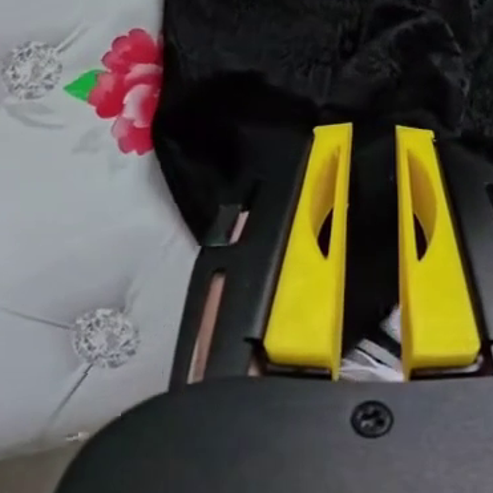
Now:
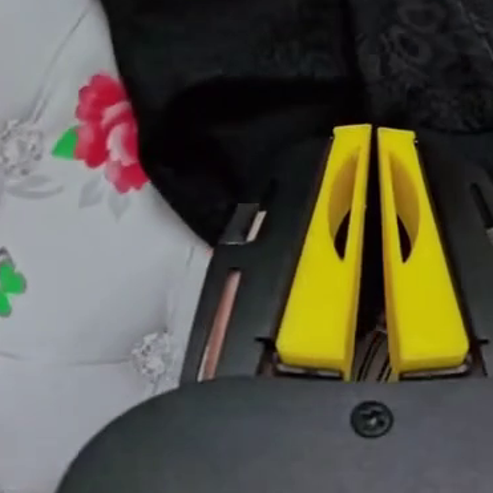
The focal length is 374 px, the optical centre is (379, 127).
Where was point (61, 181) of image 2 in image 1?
[65, 119]
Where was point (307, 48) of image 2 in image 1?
[341, 75]
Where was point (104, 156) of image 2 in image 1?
[117, 109]
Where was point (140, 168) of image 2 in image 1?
[149, 134]
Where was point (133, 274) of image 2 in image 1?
[107, 239]
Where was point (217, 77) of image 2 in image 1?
[252, 74]
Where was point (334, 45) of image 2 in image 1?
[366, 80]
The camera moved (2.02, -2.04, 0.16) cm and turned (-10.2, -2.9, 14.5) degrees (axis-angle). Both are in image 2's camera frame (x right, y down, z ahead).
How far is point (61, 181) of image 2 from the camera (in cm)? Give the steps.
In image 1: (65, 119)
Lens distortion: too large to triangulate
Depth ≈ 15.6 cm
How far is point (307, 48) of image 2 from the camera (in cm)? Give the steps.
In image 1: (341, 75)
Lens distortion: small
Without the rotation = (341, 75) rotated by (10.2, 2.9, -14.5) degrees = (338, 15)
Disparity in y = 15 - 48 = -33 px
Pixels from centre = 15 - 127 = -112 px
Depth = (focal length * move down - pixels from centre * move ahead) / disparity = (374 * (-2.04) - (-112) * 0.16) / (-33) = (-762.96 - (-17.92)) / (-33) = -745.04 / (-33) = 22.6 cm
